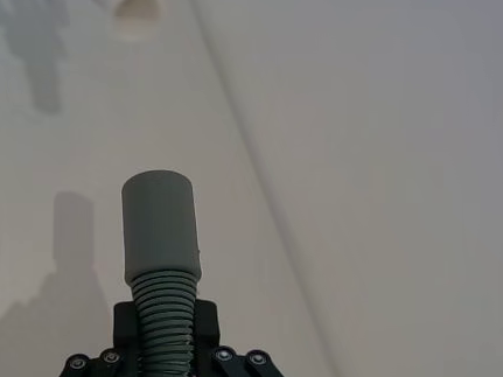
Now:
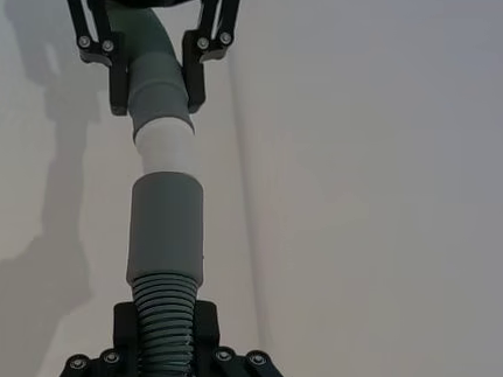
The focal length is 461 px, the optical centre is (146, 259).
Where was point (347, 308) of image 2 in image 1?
[355, 200]
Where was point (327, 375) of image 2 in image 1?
[352, 273]
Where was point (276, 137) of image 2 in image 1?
[241, 55]
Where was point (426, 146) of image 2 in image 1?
[391, 11]
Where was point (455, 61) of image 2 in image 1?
out of view
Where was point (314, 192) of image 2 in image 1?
[293, 96]
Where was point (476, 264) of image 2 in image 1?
[472, 109]
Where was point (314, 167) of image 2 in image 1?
[287, 73]
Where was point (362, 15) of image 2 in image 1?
out of view
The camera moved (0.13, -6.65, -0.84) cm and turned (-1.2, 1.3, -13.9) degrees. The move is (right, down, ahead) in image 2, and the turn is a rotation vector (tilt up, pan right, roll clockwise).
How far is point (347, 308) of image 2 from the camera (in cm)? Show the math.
In image 1: (355, 200)
Lens distortion: small
Corrected for the turn = (355, 200) rotated by (1.2, -1.3, 13.9) degrees = (352, 241)
Parallax in y = 241 - 308 = -67 px
Pixels from centre = 241 - 259 = -18 px
Depth = (focal length * move down - pixels from centre * move ahead) / parallax = (461 * (-6.65) - (-18) * (-0.84)) / (-67) = (-3065.65 - 15.12) / (-67) = -3080.77 / (-67) = 46.0 cm
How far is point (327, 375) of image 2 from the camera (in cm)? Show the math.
In image 1: (352, 273)
Lens distortion: small
Corrected for the turn = (352, 273) rotated by (1.2, -1.3, 13.9) degrees = (331, 311)
Parallax in y = 311 - 375 = -64 px
Pixels from centre = 311 - 259 = 52 px
Depth = (focal length * move down - pixels from centre * move ahead) / parallax = (461 * (-6.65) - 52 * (-0.84)) / (-64) = (-3065.65 - (-43.68)) / (-64) = -3021.97 / (-64) = 47.2 cm
